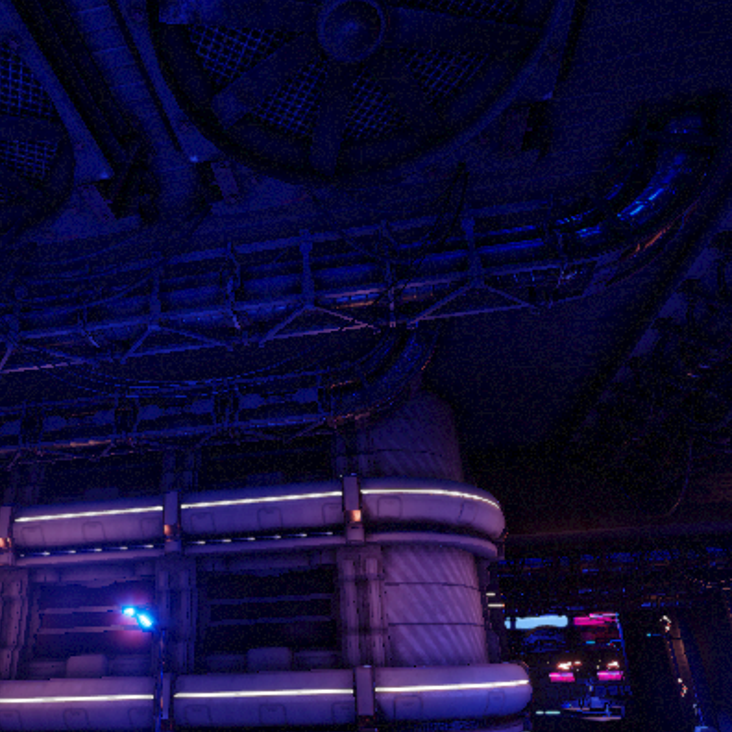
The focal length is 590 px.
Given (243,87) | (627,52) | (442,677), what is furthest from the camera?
(442,677)

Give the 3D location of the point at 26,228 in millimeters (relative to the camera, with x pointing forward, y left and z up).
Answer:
(9620, 5656, 2255)

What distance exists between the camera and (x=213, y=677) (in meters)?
13.1

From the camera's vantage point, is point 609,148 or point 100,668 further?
point 100,668

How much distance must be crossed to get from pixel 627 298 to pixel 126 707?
1547cm

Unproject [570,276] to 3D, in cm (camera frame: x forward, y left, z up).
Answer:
(957, -298, 125)

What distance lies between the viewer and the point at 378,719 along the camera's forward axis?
12.4 metres

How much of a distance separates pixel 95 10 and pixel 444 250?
19.2ft

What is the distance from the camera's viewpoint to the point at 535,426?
2217 centimetres

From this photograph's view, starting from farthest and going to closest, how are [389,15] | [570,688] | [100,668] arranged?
[570,688], [100,668], [389,15]

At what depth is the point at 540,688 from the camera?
63.7 meters

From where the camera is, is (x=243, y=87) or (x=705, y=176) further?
(x=705, y=176)

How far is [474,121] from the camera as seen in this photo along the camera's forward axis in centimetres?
903

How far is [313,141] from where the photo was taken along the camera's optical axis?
888 cm

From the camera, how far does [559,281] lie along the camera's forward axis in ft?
31.3

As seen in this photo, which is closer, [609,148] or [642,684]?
[609,148]

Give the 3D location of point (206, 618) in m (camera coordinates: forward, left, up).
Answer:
(14.66, 4.29, -6.76)

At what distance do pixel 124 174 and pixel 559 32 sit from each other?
6.14 m

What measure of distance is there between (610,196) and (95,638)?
51.4ft

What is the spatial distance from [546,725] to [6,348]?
1978 inches

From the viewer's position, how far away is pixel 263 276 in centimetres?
1019

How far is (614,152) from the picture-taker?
11.2 m

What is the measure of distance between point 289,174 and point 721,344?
36.9 ft
